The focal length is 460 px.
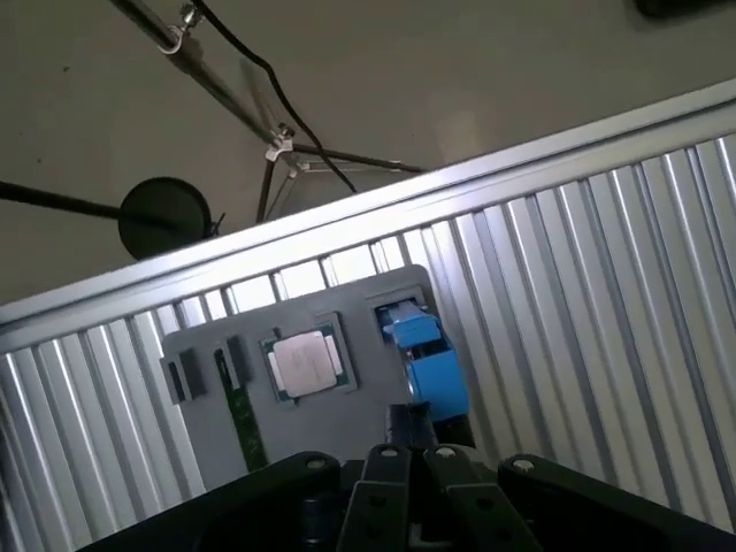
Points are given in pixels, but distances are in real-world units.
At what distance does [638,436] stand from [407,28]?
112.9cm

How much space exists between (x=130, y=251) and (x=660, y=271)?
44.56 inches

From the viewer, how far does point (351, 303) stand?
0.33 metres

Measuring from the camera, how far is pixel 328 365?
0.32 meters

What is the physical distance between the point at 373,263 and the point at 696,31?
1.29 m

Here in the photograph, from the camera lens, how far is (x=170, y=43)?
401 millimetres

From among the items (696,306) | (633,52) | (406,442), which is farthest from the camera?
(633,52)

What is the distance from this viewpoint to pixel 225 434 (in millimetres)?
335

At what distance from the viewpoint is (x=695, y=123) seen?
334mm

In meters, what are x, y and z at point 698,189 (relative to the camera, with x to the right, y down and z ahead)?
(0.247, -0.070, 0.336)

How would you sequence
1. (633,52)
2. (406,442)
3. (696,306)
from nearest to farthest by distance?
(406,442), (696,306), (633,52)

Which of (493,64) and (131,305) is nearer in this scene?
(131,305)

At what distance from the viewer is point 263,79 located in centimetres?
116.3

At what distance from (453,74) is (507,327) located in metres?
1.00

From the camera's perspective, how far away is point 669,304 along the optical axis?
33.4 centimetres

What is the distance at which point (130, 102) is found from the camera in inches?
46.07

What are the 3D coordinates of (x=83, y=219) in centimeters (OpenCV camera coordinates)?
(-74.6, -16.7, 118.5)

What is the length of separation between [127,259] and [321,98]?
0.65 metres

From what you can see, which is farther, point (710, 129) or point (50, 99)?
point (50, 99)

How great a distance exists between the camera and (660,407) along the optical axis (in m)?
0.33

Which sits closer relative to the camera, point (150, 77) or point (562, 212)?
point (562, 212)

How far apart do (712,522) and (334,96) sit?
1.11 m

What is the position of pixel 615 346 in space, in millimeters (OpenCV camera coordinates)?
(184, 48, 335)
